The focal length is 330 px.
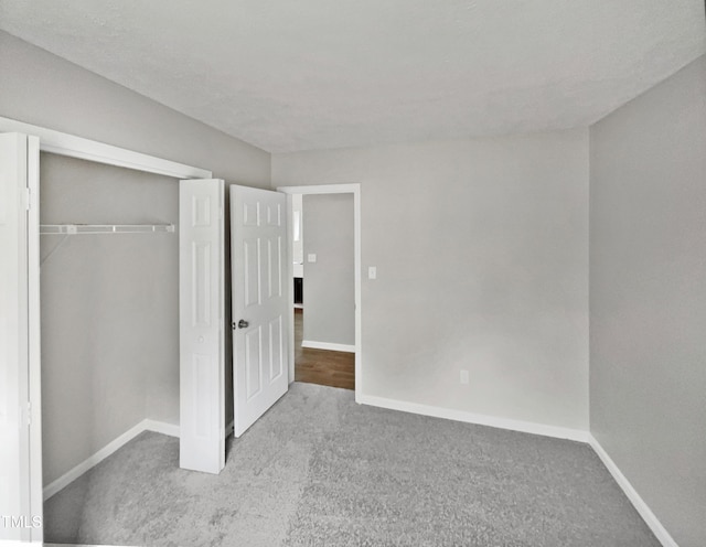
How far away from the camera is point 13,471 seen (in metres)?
1.25

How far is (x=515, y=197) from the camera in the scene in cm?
269

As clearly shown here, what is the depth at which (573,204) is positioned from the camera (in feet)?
8.40

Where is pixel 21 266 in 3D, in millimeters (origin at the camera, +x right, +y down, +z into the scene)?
(-1253, -27, 1254)

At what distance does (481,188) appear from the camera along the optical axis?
2777 mm

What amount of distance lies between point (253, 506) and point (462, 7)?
265cm

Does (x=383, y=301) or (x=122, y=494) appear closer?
(x=122, y=494)

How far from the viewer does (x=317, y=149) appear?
3188mm

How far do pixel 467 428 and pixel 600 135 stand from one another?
247 cm

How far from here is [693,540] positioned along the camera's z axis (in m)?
1.54

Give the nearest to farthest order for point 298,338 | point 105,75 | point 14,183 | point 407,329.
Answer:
point 14,183, point 105,75, point 407,329, point 298,338

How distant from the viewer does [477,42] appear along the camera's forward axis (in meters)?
1.41

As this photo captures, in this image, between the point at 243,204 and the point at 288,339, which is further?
the point at 288,339

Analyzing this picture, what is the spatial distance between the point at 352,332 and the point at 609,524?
3.34 meters

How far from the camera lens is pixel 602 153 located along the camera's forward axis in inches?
91.5

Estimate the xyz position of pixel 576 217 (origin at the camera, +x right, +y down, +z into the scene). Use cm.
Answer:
(172, -43, 256)

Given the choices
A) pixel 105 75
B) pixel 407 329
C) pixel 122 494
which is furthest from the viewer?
pixel 407 329

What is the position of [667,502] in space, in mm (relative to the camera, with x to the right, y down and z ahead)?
(1628, 1184, 1716)

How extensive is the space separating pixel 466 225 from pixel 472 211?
0.13 metres

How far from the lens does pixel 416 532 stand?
180 cm

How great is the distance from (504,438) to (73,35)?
11.6ft

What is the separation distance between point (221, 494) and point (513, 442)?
214cm

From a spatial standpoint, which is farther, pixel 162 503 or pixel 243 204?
pixel 243 204
